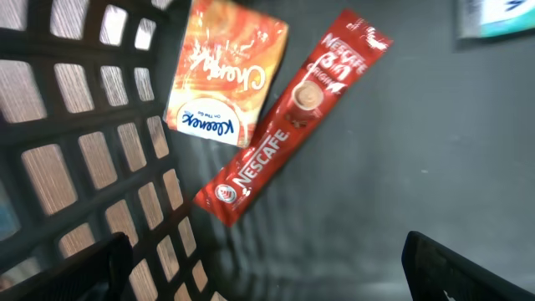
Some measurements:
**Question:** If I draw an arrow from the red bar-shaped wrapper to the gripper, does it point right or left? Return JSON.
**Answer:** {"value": "left"}

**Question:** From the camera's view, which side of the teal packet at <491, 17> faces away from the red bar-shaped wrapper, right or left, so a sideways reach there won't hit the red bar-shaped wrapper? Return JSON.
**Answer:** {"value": "right"}

